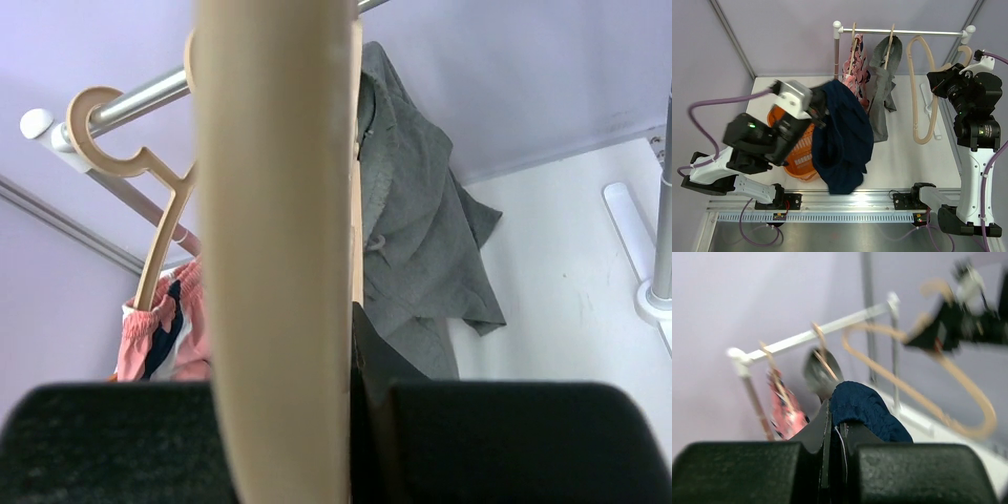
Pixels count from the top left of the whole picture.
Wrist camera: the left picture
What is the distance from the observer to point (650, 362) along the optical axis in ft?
1.557

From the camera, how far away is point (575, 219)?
604 millimetres

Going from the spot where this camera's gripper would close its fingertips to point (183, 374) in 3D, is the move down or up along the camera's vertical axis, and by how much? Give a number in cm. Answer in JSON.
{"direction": "down", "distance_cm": 9.5}

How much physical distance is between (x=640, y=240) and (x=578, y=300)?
109 millimetres

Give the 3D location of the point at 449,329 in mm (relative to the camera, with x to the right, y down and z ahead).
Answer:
(163, 108, 609)

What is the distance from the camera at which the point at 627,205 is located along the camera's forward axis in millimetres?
562

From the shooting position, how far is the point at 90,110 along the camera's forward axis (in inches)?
13.51

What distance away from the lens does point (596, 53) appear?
0.540 metres

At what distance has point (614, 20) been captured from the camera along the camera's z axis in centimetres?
50.5

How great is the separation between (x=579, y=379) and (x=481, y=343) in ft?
0.414

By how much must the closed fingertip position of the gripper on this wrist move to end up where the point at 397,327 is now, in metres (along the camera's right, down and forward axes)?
(0.068, 0.063, 0.330)

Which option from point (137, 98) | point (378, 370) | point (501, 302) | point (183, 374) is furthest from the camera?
point (501, 302)

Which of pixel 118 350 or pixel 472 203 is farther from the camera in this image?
pixel 118 350

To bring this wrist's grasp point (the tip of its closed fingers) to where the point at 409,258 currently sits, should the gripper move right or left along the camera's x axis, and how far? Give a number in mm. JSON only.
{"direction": "right", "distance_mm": 86}

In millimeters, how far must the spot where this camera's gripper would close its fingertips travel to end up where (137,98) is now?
281

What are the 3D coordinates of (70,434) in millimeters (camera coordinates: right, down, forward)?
(-21, 14, 32)

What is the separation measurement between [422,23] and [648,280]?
1.395 ft

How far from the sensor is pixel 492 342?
0.571 metres

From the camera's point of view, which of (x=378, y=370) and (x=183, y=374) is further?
(x=183, y=374)

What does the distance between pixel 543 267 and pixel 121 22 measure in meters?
0.675

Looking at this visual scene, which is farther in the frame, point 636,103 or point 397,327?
point 636,103

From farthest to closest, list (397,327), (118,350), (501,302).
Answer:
(118,350), (501,302), (397,327)

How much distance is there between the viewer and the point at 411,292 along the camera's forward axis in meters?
0.498

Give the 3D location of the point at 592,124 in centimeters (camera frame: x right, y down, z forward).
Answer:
(39.5, -20.7, 63.6)

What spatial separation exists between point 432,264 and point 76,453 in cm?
52.1

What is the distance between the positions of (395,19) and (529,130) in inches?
11.20

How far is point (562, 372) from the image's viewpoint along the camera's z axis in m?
0.512
